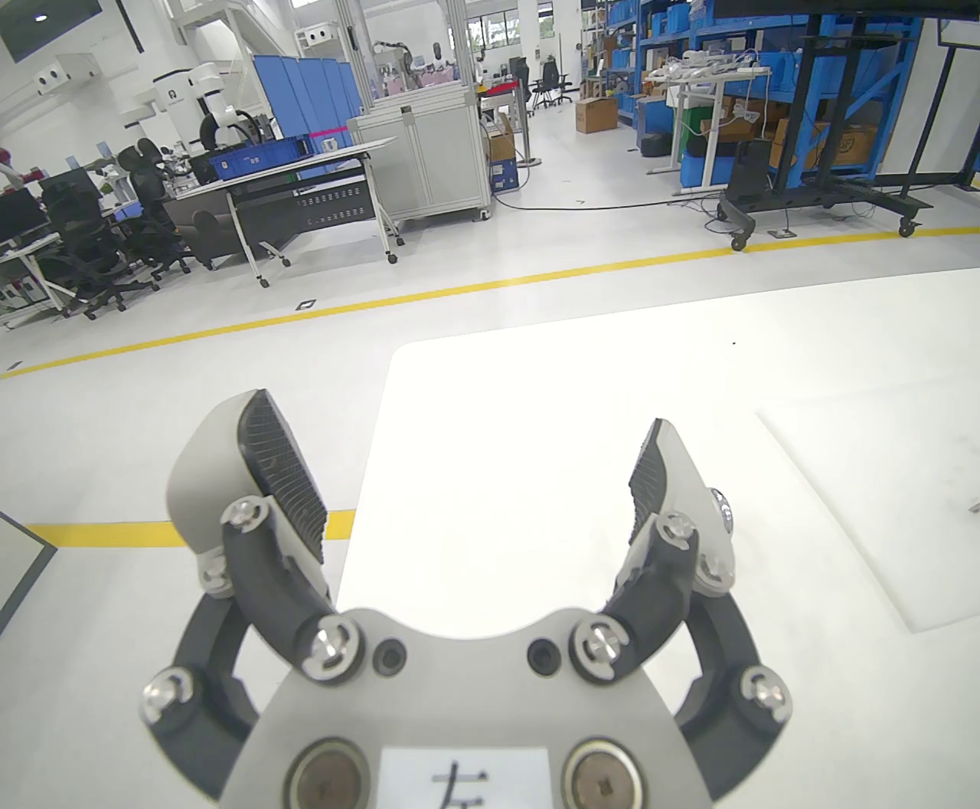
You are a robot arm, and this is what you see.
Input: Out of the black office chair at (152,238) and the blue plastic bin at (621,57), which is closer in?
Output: the black office chair
